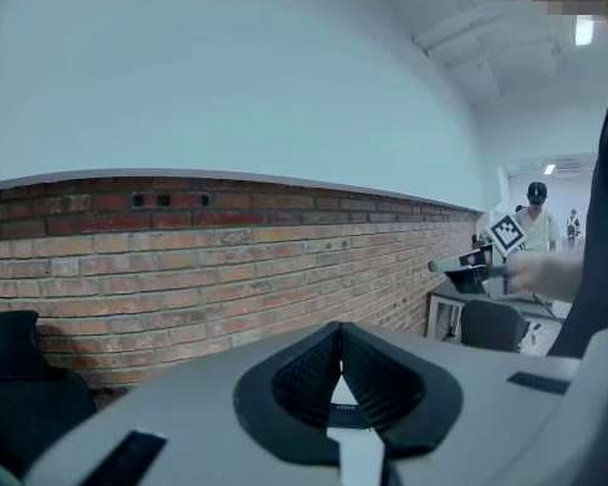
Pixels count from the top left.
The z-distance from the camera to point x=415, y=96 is 0.843 metres.
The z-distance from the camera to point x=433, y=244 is 1.253 metres.
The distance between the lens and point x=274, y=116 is 0.475 metres.
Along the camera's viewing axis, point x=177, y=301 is 0.520 metres out.
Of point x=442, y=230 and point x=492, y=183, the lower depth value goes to point x=442, y=230.
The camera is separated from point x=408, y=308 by 1.120 metres.
